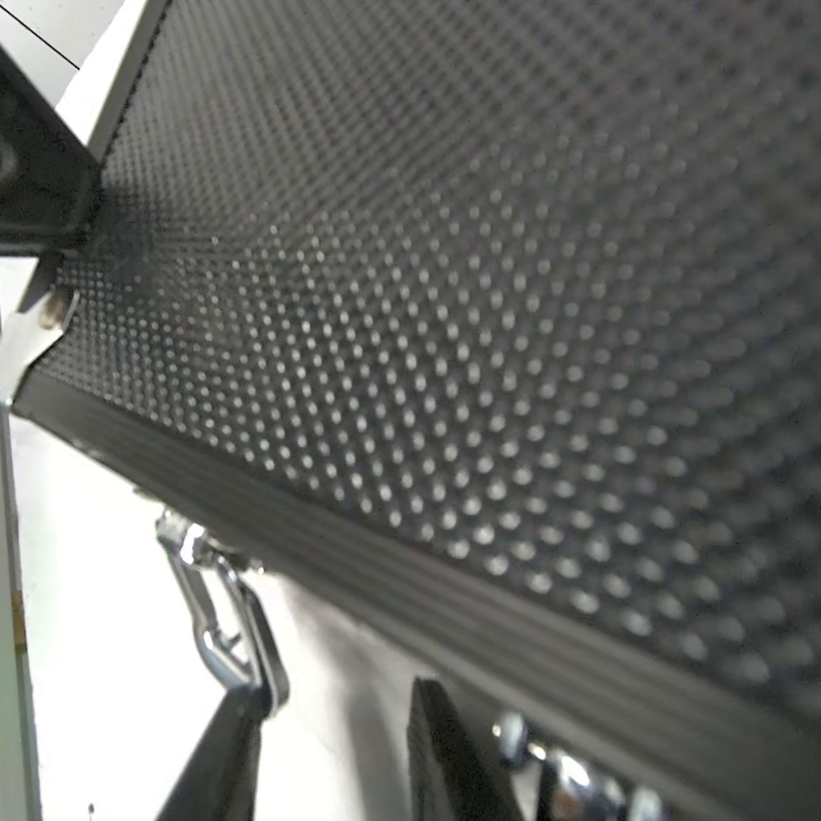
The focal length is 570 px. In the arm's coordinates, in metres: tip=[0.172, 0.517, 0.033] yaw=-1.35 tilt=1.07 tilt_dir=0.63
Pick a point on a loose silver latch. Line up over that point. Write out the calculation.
Loose silver latch: at (217, 629)
Where the gripper would land: (389, 718)
Offset right in the image ≈ -0.025 m
Offset up in the image ≈ 0.014 m
Image right, in the arm's axes = (cos(yaw), sin(yaw)) = (cos(-1.35), sin(-1.35)) = (0.219, -0.976)
Image up, in the arm's axes = (-sin(yaw), cos(yaw)) = (0.976, 0.219)
Move = offset right · image right + offset up · image up = -0.025 · (0.219, -0.976) + 0.014 · (0.976, 0.219) = (0.008, 0.027) m
New position = tip + move = (0.172, 0.517) + (0.008, 0.027) = (0.180, 0.544) m
Length of the move = √(0.008² + 0.027²) = 0.028 m
Lined up already (within 0.02 m)? 0.028 ≥ 0.02, so no
